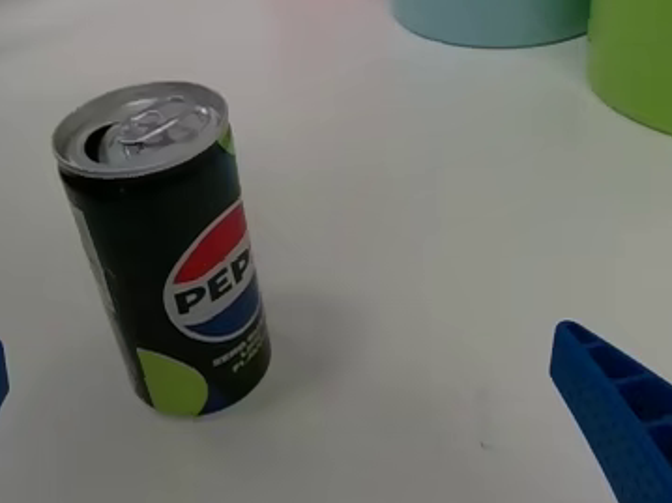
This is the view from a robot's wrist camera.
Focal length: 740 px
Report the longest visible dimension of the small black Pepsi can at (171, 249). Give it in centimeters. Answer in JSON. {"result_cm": 11.3}
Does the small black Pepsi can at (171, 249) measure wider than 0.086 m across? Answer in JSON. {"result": false}
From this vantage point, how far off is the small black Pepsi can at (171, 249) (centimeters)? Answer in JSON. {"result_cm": 21.3}
